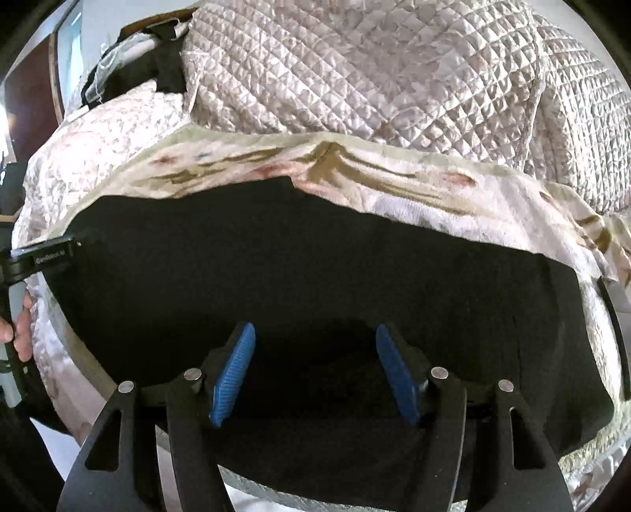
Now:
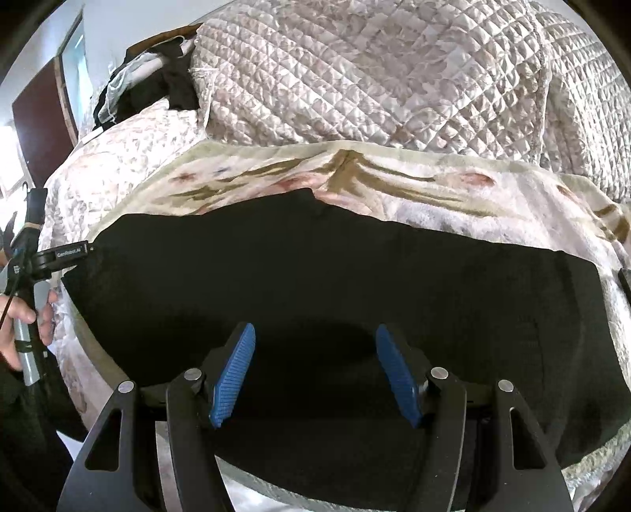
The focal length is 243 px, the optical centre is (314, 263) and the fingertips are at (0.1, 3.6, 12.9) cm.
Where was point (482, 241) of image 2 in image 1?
[461, 239]
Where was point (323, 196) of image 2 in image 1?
[302, 185]
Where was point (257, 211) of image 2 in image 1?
[236, 197]
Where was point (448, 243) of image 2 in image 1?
[428, 239]
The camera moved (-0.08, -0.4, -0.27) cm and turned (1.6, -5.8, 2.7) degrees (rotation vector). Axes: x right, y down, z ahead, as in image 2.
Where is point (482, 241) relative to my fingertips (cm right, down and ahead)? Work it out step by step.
In image 1: (461, 239)
Lens distortion: too large to triangulate
Depth ~ 17.1 cm
Right of the camera ~ 14.5 cm
Down from the camera ~ -1.9 cm
From the fingertips = (right, down, depth) - fingertips = (14.5, -1.9, 17.1) - (0.1, 3.6, 12.9) = (14.4, -5.5, 4.2) cm
Between the fingers? no
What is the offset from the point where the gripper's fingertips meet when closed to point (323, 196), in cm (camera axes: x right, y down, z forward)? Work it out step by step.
In image 1: (302, 185)
Lens distortion: small
Corrected for the turn = (302, 185) rotated by (-1.6, 5.8, -2.7) degrees = (323, 193)
Disparity in y = 193 - 196 = -3 px, too small to triangulate
Depth ~ 27.5 cm
Right of the camera ~ 1.1 cm
Down from the camera ~ -7.9 cm
From the fingertips = (right, down, depth) - fingertips = (1.1, -7.9, 27.5) - (0.1, 3.6, 12.9) = (1.0, -11.5, 14.6) cm
Between the fingers? no
